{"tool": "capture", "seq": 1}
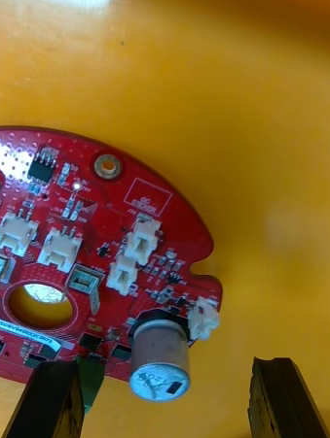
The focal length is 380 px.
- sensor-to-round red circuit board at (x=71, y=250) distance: 4 inches
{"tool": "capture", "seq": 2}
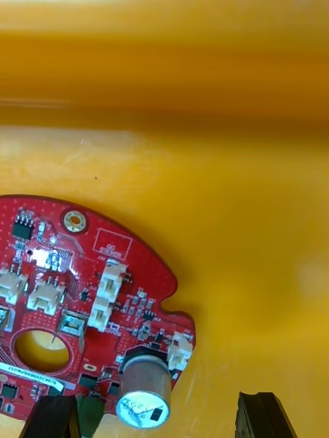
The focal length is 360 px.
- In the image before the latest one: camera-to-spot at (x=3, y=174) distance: 3 inches
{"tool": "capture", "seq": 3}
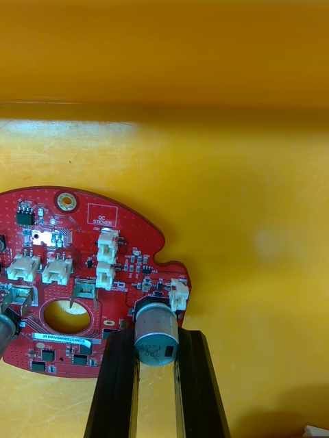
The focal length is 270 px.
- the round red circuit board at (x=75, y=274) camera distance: 4 inches
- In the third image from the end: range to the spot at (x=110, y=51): 4 inches
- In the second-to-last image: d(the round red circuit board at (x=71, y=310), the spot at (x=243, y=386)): 3 inches
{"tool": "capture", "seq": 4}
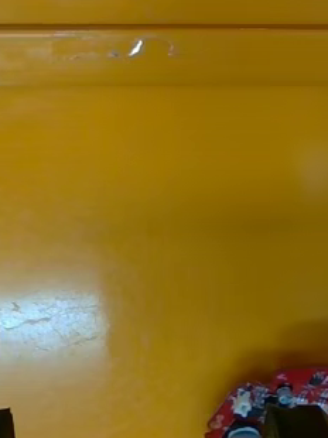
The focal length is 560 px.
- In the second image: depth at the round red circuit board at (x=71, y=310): 5 inches
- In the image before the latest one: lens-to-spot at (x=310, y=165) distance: 4 inches
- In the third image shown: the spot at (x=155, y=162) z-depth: 4 inches
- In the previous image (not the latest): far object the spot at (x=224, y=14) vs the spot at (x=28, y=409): the spot at (x=28, y=409)
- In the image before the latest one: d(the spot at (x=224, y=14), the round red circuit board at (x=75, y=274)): 4 inches
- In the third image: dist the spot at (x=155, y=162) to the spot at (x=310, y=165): 2 inches
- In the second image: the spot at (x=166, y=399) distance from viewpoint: 4 inches
